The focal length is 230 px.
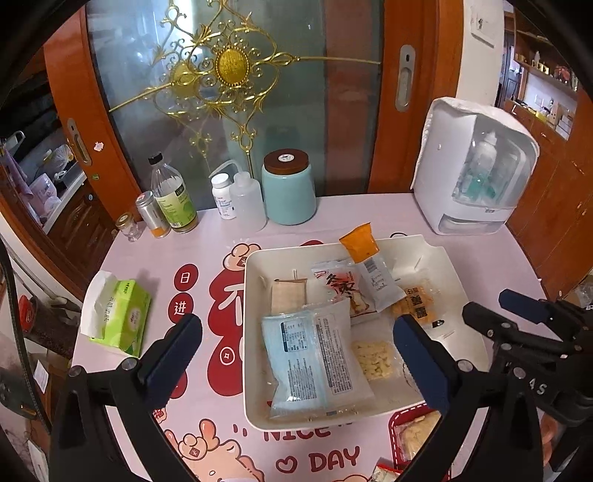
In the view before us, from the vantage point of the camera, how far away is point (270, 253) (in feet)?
1.107

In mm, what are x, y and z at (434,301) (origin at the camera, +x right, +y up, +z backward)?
(219, -78, -305)

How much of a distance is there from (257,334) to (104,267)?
0.479 meters

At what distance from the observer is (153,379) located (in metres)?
0.061

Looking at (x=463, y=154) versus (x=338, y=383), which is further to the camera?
(x=463, y=154)

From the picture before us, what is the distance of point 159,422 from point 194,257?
335 mm

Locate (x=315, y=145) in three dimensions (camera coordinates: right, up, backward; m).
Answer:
(0.047, 0.246, -0.491)

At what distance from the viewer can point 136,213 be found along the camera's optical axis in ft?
1.713

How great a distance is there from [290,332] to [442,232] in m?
0.396

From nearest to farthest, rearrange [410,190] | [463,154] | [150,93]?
[463,154], [150,93], [410,190]

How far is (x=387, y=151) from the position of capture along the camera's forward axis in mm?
479

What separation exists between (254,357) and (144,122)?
52.3 centimetres

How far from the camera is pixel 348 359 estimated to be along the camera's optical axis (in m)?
0.249

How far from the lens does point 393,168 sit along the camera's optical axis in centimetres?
51.3

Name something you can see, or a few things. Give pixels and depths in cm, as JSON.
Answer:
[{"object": "green tissue pack", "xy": [119, 319], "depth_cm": 28.5}, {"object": "teal jar", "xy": [289, 189], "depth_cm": 41.3}, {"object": "white tray", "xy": [256, 375], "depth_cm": 25.2}, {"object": "pale blue pack", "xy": [311, 363], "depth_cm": 25.7}, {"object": "white cabinet", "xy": [478, 167], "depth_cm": 31.9}]

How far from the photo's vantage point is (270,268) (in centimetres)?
36.1

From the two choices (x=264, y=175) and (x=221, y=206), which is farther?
(x=221, y=206)

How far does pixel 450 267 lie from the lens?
0.972 ft
